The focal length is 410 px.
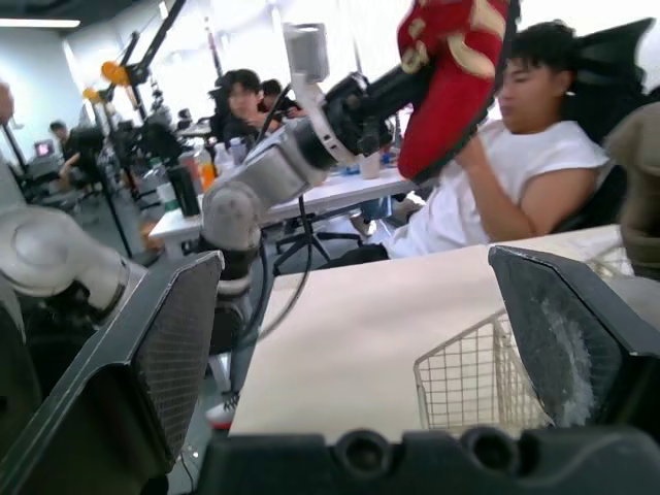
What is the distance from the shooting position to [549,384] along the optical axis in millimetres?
76

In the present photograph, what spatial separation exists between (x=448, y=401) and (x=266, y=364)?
0.23 metres

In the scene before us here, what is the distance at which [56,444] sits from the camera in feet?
0.17

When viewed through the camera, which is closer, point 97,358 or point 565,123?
point 97,358

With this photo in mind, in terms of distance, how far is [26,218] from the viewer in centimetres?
29.5

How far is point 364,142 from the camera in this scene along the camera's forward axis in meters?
0.32

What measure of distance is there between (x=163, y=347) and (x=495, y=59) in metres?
0.26

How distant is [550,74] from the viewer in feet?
3.07

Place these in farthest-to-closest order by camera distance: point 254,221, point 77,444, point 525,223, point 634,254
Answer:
point 525,223 → point 254,221 → point 634,254 → point 77,444

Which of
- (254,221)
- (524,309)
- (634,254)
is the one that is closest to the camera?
(524,309)

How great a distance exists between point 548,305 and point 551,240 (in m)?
0.71

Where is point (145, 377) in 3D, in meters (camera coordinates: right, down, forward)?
(-0.029, 0.021, 0.063)

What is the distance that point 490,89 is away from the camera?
25.0 cm

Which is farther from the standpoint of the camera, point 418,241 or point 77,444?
point 418,241

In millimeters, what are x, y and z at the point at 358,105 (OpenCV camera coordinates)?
(21, -107, 308)

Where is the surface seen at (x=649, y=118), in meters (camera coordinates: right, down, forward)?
(0.155, -0.062, 0.192)

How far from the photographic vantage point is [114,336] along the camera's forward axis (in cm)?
6.3

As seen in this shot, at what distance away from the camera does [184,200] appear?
51.71 inches

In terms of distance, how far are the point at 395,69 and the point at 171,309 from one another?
274 millimetres

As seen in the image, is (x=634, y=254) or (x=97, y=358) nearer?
(x=97, y=358)

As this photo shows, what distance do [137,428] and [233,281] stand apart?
33.5cm

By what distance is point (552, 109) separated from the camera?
983mm

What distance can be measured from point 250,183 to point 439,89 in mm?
178
